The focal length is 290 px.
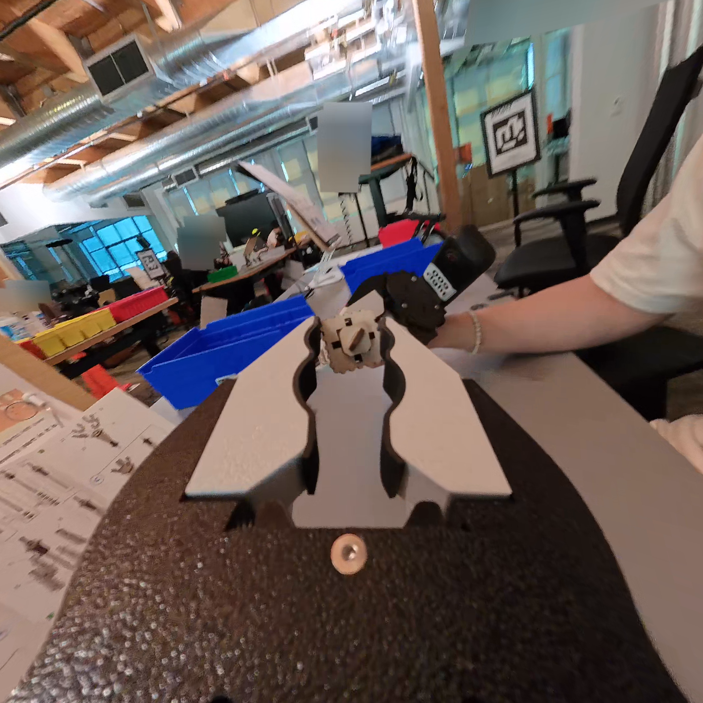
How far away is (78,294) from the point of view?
1.987m

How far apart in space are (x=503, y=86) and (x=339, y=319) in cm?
663.0

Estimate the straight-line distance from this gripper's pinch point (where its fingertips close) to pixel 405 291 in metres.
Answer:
0.176

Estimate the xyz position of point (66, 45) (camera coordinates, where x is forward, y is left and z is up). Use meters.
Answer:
(3.088, 2.984, 3.203)

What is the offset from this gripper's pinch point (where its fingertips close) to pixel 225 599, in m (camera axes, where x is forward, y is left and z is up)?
(-0.108, 0.019, -0.052)

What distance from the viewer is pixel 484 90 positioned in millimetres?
4791

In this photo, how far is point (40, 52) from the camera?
9.622 ft

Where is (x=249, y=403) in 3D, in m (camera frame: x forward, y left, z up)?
(0.086, 0.029, -0.015)

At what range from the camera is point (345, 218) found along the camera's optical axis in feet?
14.544

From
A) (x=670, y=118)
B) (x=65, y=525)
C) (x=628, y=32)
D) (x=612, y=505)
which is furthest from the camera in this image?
(x=628, y=32)

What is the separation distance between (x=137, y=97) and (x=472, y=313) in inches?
171.86

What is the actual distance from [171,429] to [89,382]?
251.2 centimetres

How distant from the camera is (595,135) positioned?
10.100 feet

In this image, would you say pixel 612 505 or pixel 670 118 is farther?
pixel 670 118

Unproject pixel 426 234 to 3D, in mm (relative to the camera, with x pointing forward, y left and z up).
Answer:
(1048, -265, 417)

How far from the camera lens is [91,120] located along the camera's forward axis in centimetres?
323.2

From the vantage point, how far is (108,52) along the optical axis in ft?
9.017

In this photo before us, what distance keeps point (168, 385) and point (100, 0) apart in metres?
4.582

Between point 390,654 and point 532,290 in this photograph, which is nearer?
point 390,654

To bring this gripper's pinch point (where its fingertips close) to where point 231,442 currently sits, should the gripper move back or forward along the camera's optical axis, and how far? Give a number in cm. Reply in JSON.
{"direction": "back", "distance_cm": 7.8}

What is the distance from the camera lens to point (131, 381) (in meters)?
3.283

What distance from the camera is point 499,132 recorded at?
148.6 cm

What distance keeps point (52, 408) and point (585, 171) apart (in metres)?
4.600

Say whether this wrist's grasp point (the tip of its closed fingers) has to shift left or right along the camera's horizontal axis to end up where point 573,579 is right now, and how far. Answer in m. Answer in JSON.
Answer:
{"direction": "right", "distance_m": 0.038}

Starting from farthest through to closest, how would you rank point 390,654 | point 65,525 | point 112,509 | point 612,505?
point 65,525
point 612,505
point 112,509
point 390,654

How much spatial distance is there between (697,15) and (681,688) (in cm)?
429.2

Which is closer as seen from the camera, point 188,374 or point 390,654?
point 390,654
